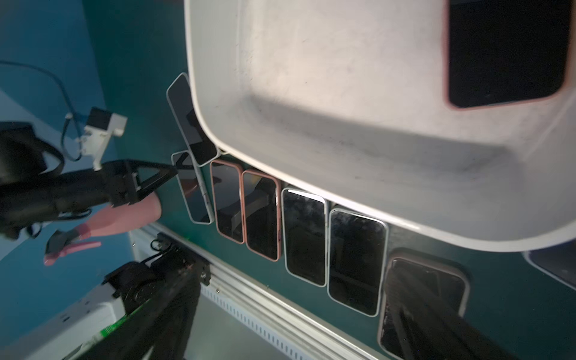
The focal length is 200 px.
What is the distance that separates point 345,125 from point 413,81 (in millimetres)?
77

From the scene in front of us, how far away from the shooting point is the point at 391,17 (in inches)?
7.69

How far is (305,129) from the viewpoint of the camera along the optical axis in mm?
272

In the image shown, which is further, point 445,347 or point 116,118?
point 116,118

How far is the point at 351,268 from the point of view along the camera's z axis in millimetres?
282

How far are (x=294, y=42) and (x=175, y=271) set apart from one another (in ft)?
1.686

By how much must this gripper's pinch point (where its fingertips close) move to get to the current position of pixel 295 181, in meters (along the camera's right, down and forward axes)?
(0.007, -0.040, 0.109)

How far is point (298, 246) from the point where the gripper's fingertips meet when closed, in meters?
0.234

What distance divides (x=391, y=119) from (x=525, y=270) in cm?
18.6

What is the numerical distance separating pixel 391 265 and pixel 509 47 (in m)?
0.224

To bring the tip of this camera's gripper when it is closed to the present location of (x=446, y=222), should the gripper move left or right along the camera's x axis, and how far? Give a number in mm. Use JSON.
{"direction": "right", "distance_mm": 119}

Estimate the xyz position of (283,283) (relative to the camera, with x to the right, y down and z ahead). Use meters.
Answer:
(-0.008, 0.192, 0.371)

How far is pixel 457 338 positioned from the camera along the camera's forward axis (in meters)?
0.056

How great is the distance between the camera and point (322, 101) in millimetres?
250

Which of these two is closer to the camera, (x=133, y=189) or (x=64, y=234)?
(x=133, y=189)

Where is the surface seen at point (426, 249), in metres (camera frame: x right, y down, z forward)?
(0.163, 0.086, 0.237)

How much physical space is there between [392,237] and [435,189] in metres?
0.086

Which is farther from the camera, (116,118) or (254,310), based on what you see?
(254,310)

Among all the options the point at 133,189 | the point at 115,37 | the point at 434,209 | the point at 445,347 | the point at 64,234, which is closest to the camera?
the point at 445,347

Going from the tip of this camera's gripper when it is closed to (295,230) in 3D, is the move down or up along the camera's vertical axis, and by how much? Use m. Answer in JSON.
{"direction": "down", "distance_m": 0.036}

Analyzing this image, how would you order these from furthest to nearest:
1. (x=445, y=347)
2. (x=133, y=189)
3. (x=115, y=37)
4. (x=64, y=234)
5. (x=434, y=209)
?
(x=115, y=37), (x=64, y=234), (x=133, y=189), (x=434, y=209), (x=445, y=347)

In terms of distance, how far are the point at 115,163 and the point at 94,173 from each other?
0.027 meters

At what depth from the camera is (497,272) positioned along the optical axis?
207mm

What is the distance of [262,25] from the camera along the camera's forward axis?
0.264 metres

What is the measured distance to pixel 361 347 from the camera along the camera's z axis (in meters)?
0.315

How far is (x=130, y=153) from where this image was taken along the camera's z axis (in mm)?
550

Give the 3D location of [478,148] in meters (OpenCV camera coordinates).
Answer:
(0.177, -0.019, 0.188)
